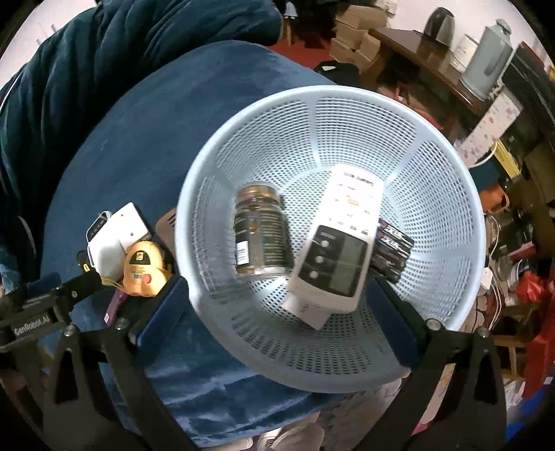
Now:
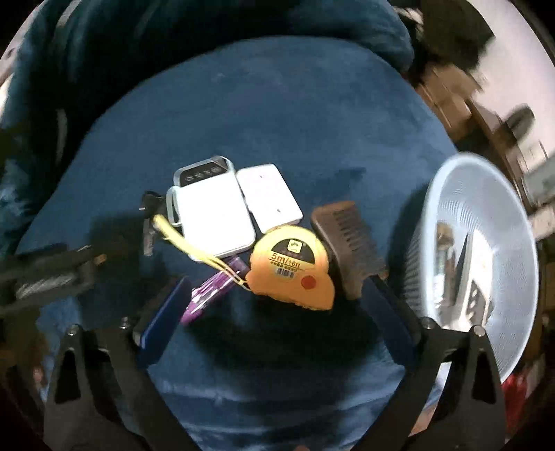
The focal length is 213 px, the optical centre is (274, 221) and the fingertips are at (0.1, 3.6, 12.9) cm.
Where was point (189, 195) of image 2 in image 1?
[93, 245]
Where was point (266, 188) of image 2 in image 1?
[125, 222]
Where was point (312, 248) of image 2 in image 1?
[148, 253]
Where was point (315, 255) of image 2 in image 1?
[150, 257]
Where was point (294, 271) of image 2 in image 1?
[141, 273]
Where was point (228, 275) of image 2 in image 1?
[119, 289]
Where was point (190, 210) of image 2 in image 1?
[96, 255]
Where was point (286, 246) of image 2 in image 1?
[135, 258]
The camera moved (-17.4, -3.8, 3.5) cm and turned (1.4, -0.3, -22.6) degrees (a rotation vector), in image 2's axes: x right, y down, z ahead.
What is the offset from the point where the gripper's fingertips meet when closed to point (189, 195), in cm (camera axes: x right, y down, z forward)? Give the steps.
Match in image 1: (93, 245)
Lens distortion: too large to triangulate
Estimated depth ≈ 19.0 cm
Right of the camera ≈ -8.0 cm
Down from the camera ≈ -2.5 cm
Offset = (right, down, depth) - fingertips = (-8.0, -2.5, 19.0) - (0.1, 3.6, 12.9) = (-8.1, -6.1, 6.1) cm
Is that point where the fingertips would close? no
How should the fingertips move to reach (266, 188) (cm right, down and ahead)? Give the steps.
Match in image 1: (125, 222)
Lens distortion: too large to triangulate
Estimated depth ≈ 19.5 cm
Right of the camera = (x - centre x) * depth / focal length = (266 - 274) * 19.5 / 213 = -0.7 cm
Down from the camera = (y - centre y) * depth / focal length = (188 - 221) * 19.5 / 213 = -3.0 cm
Offset = (right, down, depth) - fingertips = (-0.7, -3.0, 19.5) - (0.1, 3.6, 12.9) = (-0.8, -6.6, 6.6) cm
Is that point where the fingertips would close? no
